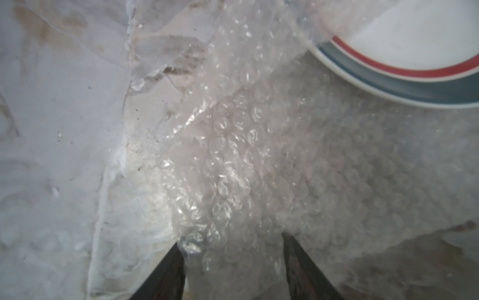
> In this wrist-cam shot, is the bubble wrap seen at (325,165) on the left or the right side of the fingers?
right
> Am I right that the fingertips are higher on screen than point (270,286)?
yes
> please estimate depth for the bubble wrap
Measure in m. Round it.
about 0.10 metres
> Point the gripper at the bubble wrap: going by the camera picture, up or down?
up
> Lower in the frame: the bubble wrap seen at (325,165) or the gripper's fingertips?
the gripper's fingertips
